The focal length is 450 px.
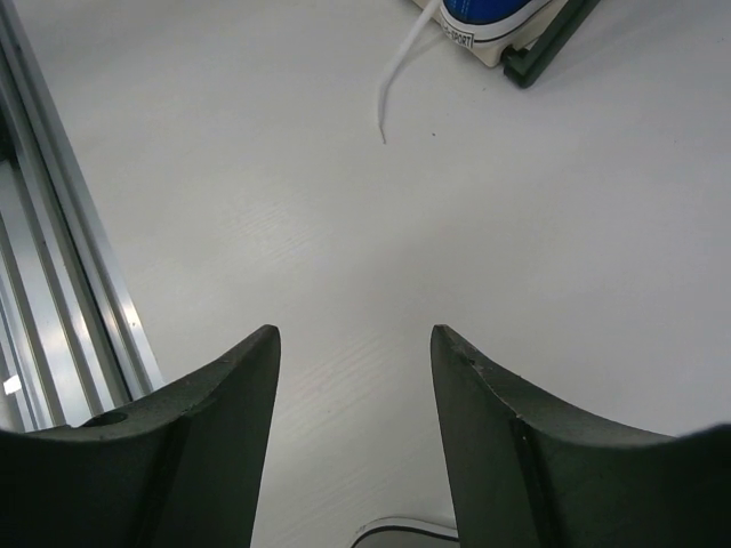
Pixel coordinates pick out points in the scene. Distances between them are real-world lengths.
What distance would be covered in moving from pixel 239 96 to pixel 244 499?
0.398m

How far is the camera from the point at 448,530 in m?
0.287

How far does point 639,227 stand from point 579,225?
0.145 ft

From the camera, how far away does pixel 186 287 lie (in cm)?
36.8

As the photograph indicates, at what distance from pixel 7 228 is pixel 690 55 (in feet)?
2.056

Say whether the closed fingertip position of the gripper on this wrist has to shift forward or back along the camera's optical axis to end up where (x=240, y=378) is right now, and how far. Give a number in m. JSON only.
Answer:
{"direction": "back", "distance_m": 0.048}

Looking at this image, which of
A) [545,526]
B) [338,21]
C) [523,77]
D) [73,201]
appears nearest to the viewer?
[545,526]

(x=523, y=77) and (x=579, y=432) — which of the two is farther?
(x=523, y=77)

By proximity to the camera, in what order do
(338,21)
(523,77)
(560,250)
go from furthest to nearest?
1. (338,21)
2. (523,77)
3. (560,250)

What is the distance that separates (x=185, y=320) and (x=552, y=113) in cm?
35.2

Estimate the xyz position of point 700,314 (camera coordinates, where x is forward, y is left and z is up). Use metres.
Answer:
(0.318, -0.241, -0.026)

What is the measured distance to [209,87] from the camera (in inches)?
16.89

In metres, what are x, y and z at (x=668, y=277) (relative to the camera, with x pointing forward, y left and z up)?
(0.328, -0.225, 0.000)

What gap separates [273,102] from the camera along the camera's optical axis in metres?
0.415

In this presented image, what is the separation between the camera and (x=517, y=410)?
0.263ft

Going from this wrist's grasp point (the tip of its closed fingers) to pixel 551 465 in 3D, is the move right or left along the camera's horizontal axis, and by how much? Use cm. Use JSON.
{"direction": "right", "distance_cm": 2.8}

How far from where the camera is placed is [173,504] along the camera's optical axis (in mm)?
66

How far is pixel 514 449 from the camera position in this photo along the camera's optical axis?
0.070 metres

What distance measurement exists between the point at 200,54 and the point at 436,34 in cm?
23.4

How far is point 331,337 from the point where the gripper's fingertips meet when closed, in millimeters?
196

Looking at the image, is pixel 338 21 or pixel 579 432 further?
pixel 338 21

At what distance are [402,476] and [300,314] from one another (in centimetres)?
13.9

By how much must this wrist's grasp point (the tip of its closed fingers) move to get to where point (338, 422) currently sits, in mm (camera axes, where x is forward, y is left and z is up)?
(173, 16, -84)

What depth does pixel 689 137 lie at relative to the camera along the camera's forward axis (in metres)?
0.360

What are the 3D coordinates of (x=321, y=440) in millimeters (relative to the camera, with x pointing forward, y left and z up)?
(320, 31, -116)

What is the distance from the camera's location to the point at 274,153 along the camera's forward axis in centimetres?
39.8

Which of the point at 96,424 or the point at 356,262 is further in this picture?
the point at 356,262
